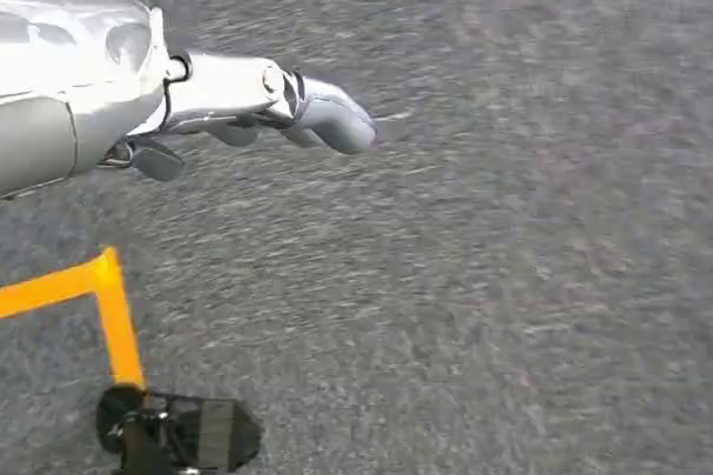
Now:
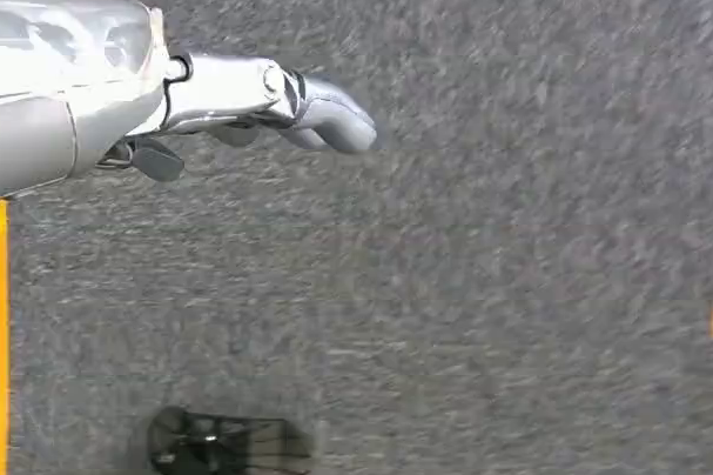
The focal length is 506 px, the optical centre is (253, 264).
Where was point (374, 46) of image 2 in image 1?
[313, 61]
